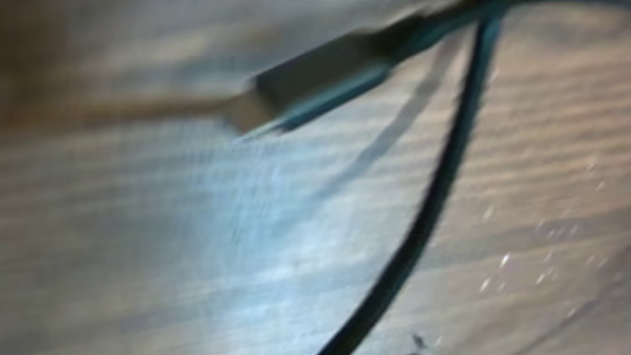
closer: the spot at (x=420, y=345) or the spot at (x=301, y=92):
The spot at (x=301, y=92).
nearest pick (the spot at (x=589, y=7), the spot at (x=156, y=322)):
The spot at (x=589, y=7).
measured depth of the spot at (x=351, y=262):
156 millimeters.
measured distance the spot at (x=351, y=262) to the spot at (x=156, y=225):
56 millimeters.
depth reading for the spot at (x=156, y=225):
132 millimeters.
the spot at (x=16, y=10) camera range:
97 millimeters.
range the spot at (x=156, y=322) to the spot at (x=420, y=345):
90 millimeters.
